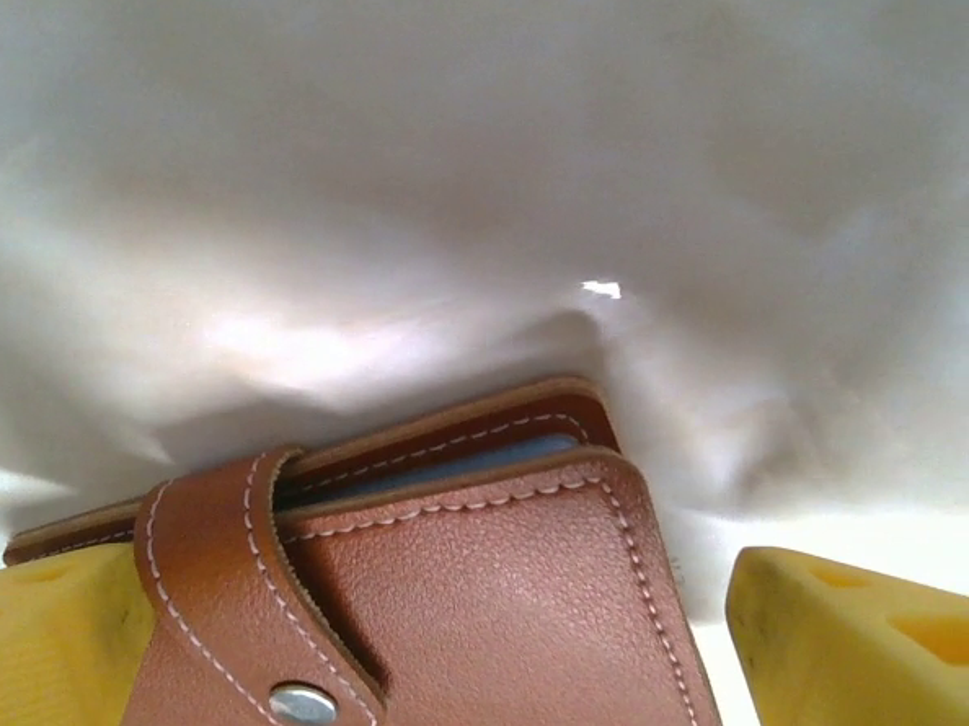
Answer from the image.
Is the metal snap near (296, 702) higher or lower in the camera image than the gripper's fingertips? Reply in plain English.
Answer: The metal snap near (296, 702) is lower in the camera image.
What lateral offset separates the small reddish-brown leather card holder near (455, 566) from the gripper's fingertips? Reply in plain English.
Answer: Measured left/right from the fingertips, the small reddish-brown leather card holder near (455, 566) sits 2 mm right.
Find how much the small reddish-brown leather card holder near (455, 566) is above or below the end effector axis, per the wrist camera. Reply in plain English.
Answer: On the wrist cam picture, the small reddish-brown leather card holder near (455, 566) is away from where the fingers aim, vertically, by 8 mm up.
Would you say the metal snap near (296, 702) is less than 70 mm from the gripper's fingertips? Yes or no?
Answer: Yes
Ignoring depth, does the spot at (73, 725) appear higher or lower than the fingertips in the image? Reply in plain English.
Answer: The spot at (73, 725) is lower in the image.
